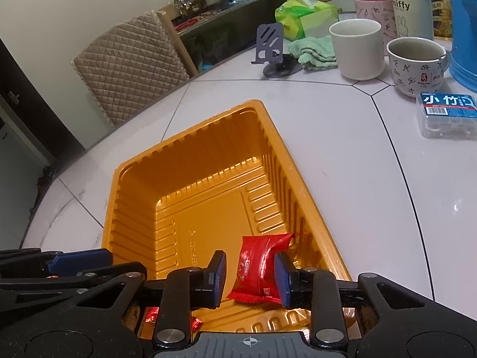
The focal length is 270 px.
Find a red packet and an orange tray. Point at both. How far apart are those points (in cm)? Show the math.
Red packet: at (255, 286), depth ≈ 21.8 cm
Orange tray: at (225, 179), depth ≈ 34.6 cm
Difference across the image ≈ 10.1 cm
Depth difference = 34.6 − 21.8 = 12.8 cm
Distance = √(difference across the image² + depth difference²) = √(10.1² + 12.8²) = 16.3 cm
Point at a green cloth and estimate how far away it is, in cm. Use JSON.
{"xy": [315, 53], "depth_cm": 42.7}
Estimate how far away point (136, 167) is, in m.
0.338
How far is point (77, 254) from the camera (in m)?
0.174
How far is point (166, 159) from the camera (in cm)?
33.9
